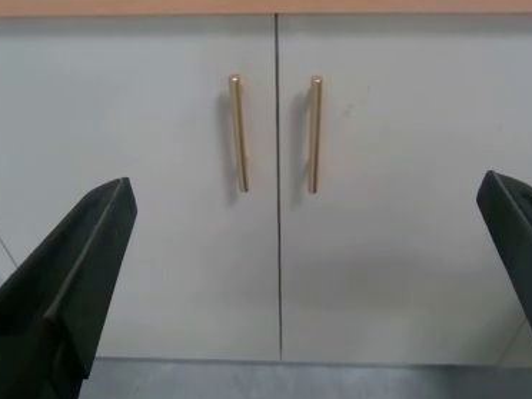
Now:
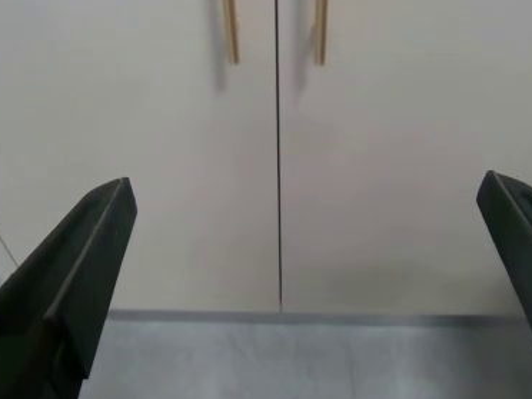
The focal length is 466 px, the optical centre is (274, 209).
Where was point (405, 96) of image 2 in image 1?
[383, 209]
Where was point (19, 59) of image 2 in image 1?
[67, 179]
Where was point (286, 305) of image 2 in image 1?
[285, 354]
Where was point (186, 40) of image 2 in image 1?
[204, 170]
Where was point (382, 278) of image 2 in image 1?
[368, 335]
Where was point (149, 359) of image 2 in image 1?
[165, 397]
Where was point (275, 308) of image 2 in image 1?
[275, 357]
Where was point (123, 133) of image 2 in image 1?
[150, 230]
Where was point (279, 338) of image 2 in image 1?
[279, 378]
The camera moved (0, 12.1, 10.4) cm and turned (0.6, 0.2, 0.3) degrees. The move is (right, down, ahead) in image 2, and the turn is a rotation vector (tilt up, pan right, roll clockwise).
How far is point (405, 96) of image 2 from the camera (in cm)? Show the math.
In image 1: (383, 209)
Lens distortion: small
With the camera's turn undone = (383, 209) rotated by (-0.6, -0.2, -0.3) degrees = (381, 213)
Disparity in y = 213 - 96 = 117 px
Pixels from centre = 213 - 209 = 4 px
Depth = (focal length * move down - pixels from centre * move ahead) / disparity = (466 * 12.1 - 4 * 10.4) / 117 = (5638.6 - 41.6) / 117 = 5597 / 117 = 47.8 cm
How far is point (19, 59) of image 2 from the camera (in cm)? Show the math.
In image 1: (67, 179)
Lens distortion: small
With the camera's turn undone = (67, 179) rotated by (-0.6, -0.2, -0.3) degrees = (65, 185)
Disparity in y = 185 - 59 = 126 px
Pixels from centre = 185 - 209 = -24 px
Depth = (focal length * move down - pixels from centre * move ahead) / disparity = (466 * 12.1 - (-24) * 10.4) / 126 = (5638.6 - (-249.6)) / 126 = 5888.2 / 126 = 46.7 cm
